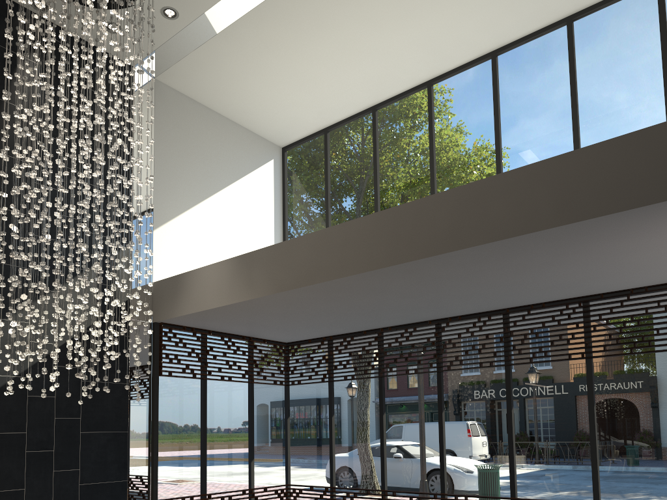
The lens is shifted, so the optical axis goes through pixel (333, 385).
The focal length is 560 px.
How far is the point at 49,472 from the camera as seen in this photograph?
5.78m

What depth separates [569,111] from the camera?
612cm

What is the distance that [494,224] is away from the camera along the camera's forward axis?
412 cm

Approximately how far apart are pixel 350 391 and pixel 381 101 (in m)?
4.00

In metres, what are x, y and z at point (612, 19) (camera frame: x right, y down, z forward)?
(2.93, -3.83, 5.89)

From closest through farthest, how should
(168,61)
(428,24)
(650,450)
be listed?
(650,450)
(428,24)
(168,61)

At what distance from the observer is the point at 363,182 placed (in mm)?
7862

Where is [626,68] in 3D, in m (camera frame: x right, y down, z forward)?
(3.01, -3.26, 5.78)

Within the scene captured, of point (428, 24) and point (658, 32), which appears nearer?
point (658, 32)

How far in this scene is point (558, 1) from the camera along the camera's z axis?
19.5ft

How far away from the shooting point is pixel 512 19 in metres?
6.19

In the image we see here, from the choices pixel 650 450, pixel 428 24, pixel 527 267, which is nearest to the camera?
pixel 527 267

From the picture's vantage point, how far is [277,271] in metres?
5.52

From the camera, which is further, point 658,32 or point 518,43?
point 518,43

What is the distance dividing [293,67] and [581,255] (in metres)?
4.53

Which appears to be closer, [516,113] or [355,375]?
[516,113]

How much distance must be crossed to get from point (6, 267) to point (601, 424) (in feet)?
20.3

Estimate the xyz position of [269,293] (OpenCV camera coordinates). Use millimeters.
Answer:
(-637, -910, 5578)

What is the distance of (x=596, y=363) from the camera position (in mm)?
5803

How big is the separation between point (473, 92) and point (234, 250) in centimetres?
370

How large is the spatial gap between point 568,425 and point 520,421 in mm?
517

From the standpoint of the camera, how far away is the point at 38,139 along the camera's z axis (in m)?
5.91

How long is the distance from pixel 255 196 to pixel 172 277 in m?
2.43
